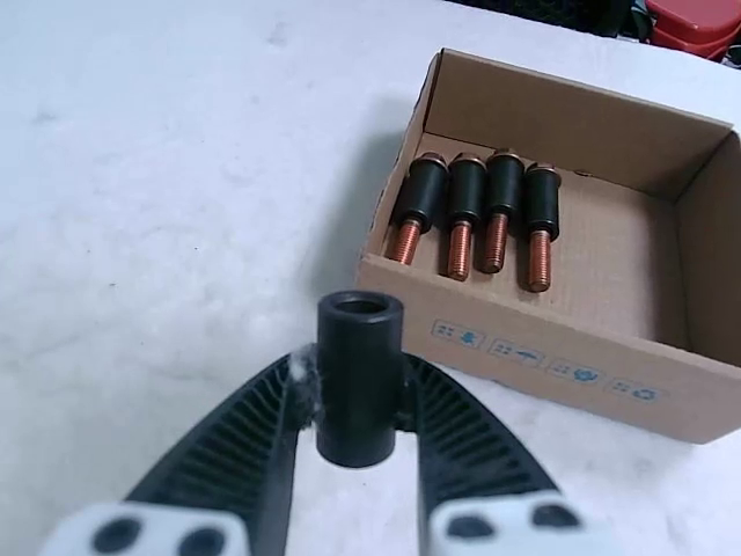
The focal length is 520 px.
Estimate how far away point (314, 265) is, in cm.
23.0
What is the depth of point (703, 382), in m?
0.17
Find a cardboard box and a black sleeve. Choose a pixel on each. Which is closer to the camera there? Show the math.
Cardboard box: pixel (648, 382), depth ≈ 17.6 cm
Black sleeve: pixel (360, 375), depth ≈ 11.8 cm
Depths: 11.8 < 17.6
Answer: black sleeve
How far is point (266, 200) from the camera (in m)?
0.25
